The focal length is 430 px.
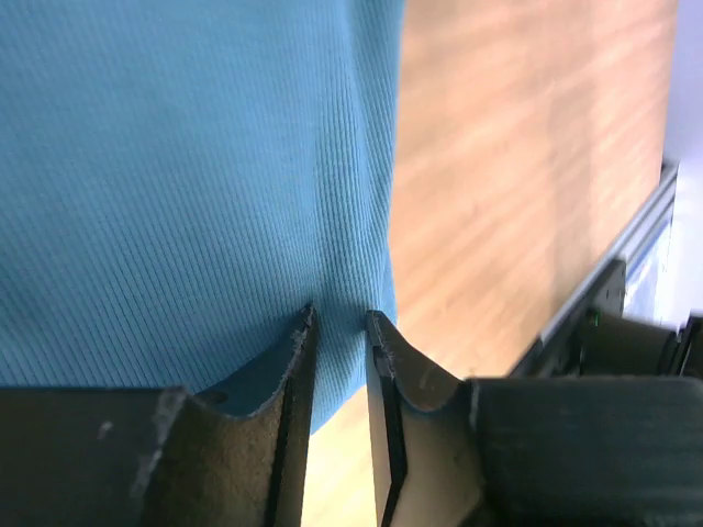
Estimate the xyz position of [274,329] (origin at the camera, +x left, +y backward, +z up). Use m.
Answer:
(0.024, -0.134, -0.020)

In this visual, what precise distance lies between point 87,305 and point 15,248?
19 mm

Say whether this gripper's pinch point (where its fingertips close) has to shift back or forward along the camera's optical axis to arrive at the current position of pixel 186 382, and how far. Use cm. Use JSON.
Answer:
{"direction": "back", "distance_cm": 3.2}

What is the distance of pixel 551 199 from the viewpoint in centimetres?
29.0

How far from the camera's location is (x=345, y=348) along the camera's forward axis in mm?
154

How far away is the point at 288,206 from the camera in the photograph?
12.9 cm

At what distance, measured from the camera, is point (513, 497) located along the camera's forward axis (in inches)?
1.18

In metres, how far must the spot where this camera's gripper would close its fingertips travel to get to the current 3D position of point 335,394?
0.029

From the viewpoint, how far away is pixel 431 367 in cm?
9.3

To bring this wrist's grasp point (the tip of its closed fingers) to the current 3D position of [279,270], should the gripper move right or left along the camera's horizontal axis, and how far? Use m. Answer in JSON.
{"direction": "left", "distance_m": 0.019}

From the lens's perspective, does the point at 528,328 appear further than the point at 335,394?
Yes

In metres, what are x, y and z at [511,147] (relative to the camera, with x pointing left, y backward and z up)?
(-0.089, -0.241, 0.066)

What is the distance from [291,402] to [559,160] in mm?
274

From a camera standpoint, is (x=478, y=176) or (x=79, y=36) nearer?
(x=79, y=36)

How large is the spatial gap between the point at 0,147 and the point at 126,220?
2.7 cm

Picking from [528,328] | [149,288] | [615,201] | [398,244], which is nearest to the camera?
[149,288]

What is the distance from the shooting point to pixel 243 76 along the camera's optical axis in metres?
0.113

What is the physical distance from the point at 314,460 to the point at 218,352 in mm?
82

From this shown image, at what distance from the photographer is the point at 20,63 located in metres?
0.081

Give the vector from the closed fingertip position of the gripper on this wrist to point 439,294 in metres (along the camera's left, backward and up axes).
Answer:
(-0.048, -0.070, 0.004)

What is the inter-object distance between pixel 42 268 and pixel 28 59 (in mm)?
41

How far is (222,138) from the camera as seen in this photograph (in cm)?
11.2

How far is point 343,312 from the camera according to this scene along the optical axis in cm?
15.0

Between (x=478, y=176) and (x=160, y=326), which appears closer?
(x=160, y=326)

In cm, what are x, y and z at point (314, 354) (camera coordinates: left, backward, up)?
(1.1, -12.7, -2.6)

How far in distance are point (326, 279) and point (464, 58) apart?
0.418ft

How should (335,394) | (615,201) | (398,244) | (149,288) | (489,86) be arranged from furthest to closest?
(615,201), (489,86), (398,244), (335,394), (149,288)
